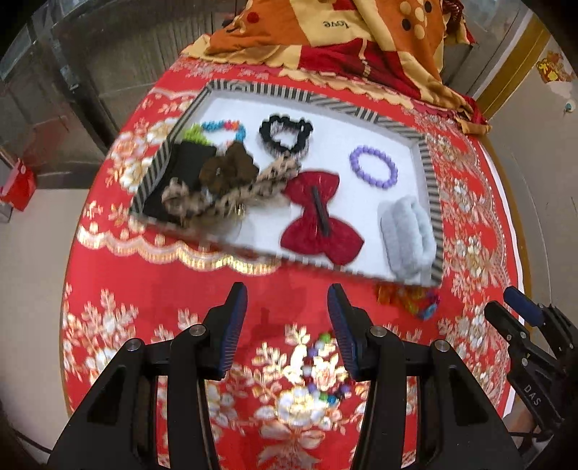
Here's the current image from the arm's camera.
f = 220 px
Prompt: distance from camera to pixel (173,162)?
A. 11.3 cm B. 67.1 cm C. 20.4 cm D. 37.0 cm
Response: C

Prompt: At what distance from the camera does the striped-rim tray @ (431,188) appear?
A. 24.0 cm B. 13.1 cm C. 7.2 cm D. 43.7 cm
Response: A

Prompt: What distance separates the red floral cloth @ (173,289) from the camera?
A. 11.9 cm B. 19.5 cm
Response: B

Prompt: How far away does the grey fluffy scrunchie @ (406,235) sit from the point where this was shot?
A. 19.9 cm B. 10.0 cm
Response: A

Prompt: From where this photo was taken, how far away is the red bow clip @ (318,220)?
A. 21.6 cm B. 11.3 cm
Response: A

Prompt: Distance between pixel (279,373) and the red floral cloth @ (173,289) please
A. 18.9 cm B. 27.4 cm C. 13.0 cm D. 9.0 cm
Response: C

